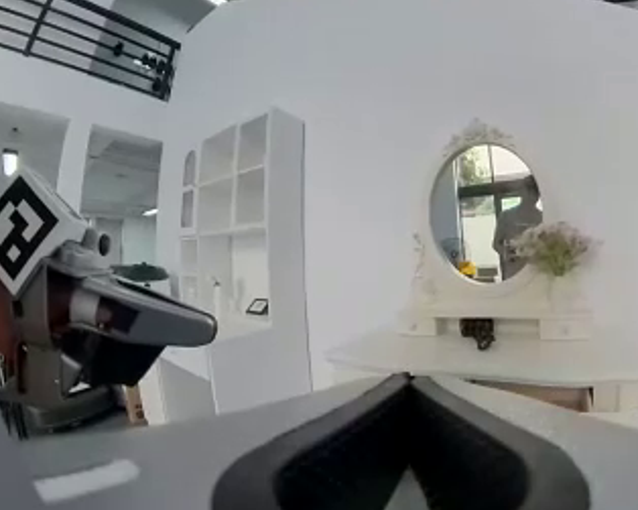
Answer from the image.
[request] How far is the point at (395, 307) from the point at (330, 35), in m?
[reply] 1.601
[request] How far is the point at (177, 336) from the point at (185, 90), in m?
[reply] 3.311
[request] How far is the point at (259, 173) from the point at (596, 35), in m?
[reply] 1.699
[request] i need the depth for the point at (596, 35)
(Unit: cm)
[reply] 70.4
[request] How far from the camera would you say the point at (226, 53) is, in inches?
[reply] 93.9
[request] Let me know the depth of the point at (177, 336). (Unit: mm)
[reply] 238
